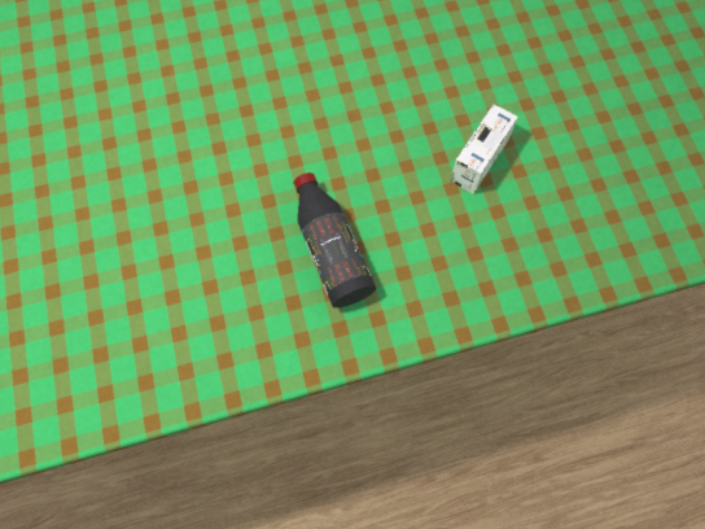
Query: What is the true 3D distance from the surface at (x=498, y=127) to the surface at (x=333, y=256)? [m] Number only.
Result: 0.270
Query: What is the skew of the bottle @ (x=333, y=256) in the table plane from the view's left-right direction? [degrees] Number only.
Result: 68
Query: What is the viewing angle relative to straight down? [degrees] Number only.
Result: 18
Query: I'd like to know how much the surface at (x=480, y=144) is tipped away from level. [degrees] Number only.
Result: 0
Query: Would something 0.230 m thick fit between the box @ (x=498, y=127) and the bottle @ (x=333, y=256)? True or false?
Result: False
